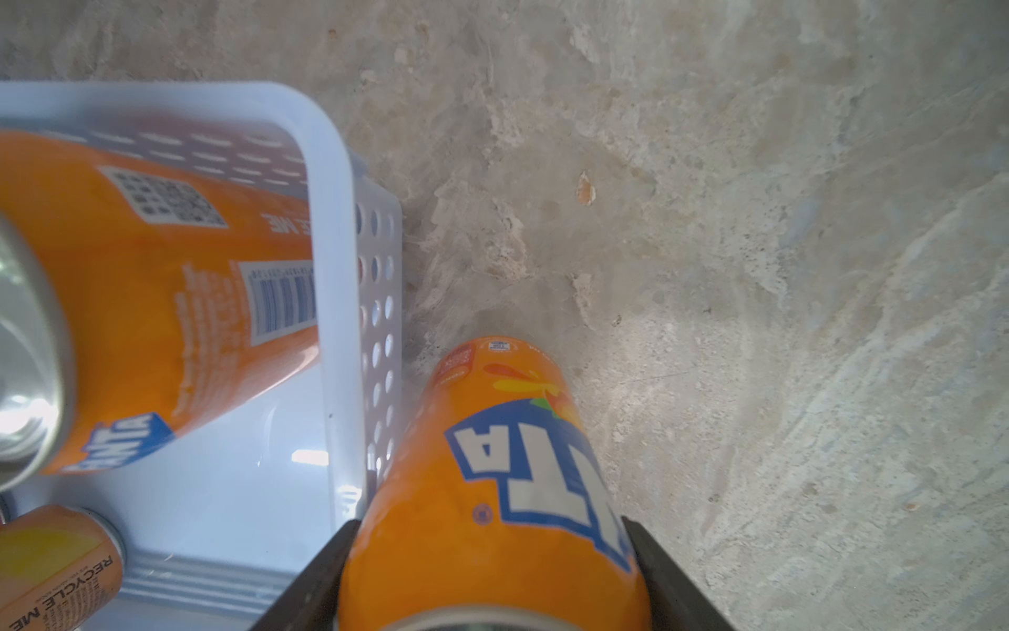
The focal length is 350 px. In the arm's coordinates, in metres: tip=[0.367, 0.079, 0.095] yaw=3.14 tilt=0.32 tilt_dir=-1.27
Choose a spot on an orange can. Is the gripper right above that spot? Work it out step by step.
Orange can: pixel (492, 540)
Going straight down, the gripper lands at: (507, 418)
Gap right in the image ≈ 0.004 m
Gap up in the image ≈ 0.023 m, after correcting for the viewing angle (in raw pixels, the point is below the landing spot)
Image right, in the arm's axes = (cos(yaw), sin(yaw)) = (cos(3.14), sin(3.14)) = (-1.000, 0.002)
Image up, in the arm's axes = (-sin(yaw), cos(yaw)) = (-0.002, -1.000)
Move = gap right · image right + gap up · image up = 0.004 · (-1.000, 0.002) + 0.023 · (-0.002, -1.000) = (-0.004, -0.023) m
Goal = tip + move = (0.367, 0.079) + (-0.004, -0.023) = (0.363, 0.056) m
Length of the move = √((-0.004)² + (-0.023)²) = 0.023 m
Lined up (within 0.02 m)? 0.023 ≥ 0.02, so no
